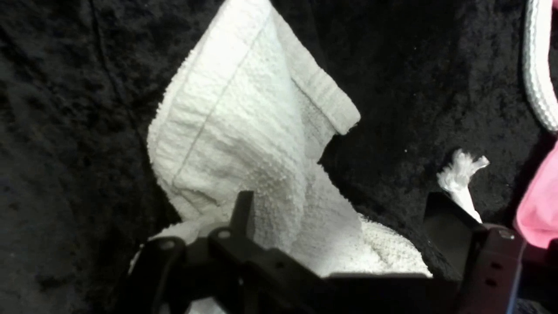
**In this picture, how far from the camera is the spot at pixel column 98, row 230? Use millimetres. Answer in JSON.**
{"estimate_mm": 160}

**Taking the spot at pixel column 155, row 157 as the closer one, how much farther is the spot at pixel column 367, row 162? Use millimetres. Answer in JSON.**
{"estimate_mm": 45}

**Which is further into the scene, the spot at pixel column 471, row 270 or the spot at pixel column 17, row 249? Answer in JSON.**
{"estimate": "spot at pixel column 17, row 249"}

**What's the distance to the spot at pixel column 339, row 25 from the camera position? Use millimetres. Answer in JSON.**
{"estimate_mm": 171}

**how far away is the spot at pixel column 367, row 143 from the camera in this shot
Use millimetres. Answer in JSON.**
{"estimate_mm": 189}

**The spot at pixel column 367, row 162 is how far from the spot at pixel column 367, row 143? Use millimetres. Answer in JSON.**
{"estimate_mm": 11}

